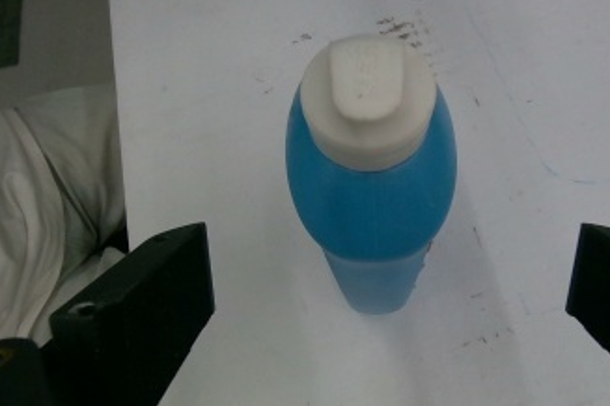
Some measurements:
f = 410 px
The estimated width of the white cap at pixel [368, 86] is 3.0 cm.
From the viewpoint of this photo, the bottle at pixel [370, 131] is 8.7 cm away.
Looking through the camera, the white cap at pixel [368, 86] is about 8.5 cm away.
